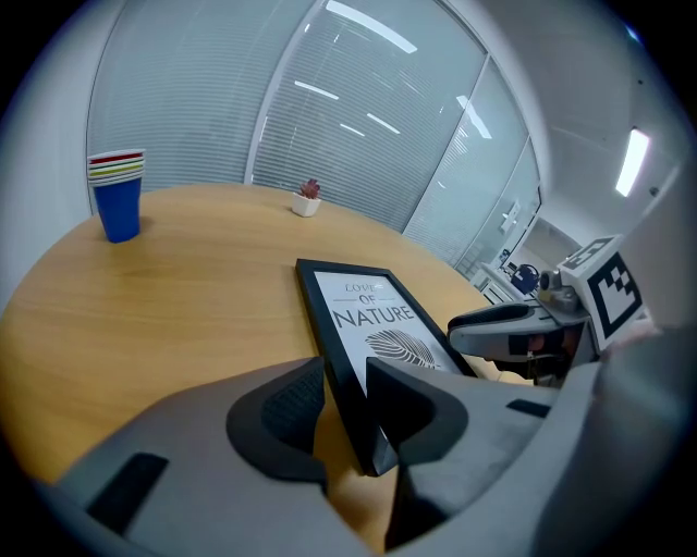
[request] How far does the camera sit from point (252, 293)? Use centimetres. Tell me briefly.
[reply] Approximately 13.9 centimeters.
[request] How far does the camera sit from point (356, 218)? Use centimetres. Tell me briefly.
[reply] Approximately 59.0 centimeters.
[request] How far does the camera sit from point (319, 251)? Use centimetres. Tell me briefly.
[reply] Approximately 25.4 centimeters.
